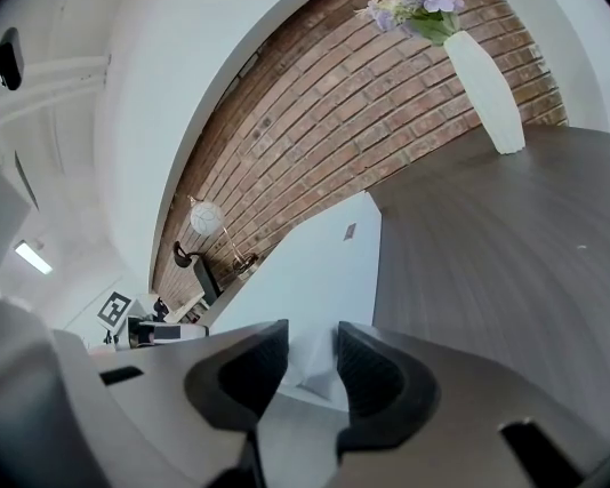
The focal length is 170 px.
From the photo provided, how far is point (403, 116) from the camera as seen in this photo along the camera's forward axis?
1.409ft

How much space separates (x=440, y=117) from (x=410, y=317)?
630 mm

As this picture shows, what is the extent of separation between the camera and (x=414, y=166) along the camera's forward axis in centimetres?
46.9

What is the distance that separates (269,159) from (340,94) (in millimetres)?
385

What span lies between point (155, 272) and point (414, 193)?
3368 mm

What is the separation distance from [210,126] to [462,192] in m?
1.004

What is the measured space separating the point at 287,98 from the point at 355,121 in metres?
0.275

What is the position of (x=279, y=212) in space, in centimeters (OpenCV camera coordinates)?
(-12.4, -15.4, 81.7)

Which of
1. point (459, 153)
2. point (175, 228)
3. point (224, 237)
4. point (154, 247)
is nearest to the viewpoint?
point (459, 153)

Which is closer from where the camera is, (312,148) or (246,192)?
(312,148)

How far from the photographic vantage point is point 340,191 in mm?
651

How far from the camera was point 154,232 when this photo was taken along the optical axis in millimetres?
1242

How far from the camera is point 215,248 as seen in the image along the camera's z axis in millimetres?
1206

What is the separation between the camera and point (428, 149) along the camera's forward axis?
0.450m

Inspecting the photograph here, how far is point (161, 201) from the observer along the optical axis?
956 mm

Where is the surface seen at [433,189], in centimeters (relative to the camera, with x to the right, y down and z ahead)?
(25.0, -10.6, 27.8)

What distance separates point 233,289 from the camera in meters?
0.704

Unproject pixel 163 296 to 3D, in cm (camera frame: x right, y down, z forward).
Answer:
(-293.0, 110.1, 296.7)

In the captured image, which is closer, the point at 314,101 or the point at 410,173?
the point at 410,173

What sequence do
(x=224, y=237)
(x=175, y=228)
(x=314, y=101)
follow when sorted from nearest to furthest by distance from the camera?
(x=314, y=101) → (x=224, y=237) → (x=175, y=228)

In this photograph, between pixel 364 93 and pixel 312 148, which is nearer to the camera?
pixel 364 93

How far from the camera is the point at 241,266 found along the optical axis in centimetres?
73.0

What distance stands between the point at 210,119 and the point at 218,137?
0.345ft
